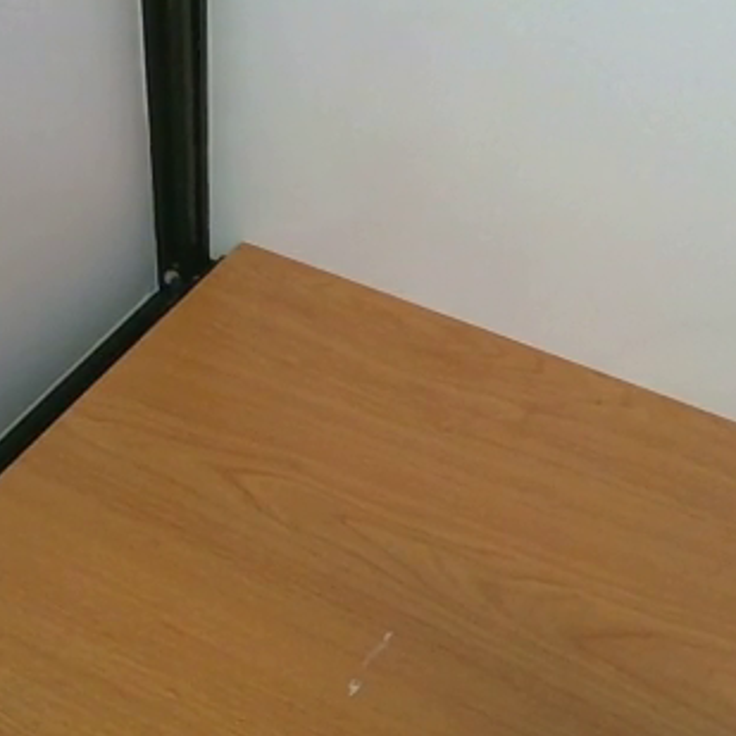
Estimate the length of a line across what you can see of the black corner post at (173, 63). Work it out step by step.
Physical span ≈ 3.7 cm
Endpoints: (147, 64), (206, 63)
Span in pixels = √((206 - 147)² + (64 - 63)²) = 59 px
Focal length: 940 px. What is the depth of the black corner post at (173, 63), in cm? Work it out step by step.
Distance = focal length · physical span / span in pixels = 940 · 3.7 / 59 = 58.9 cm
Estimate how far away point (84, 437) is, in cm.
52.9
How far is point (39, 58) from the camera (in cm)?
50.2
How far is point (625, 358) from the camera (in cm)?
59.4
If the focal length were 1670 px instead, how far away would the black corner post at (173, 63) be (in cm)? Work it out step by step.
Distance = focal length · physical span / span in pixels = 1670 · 3.7 / 59 = 104.7 cm
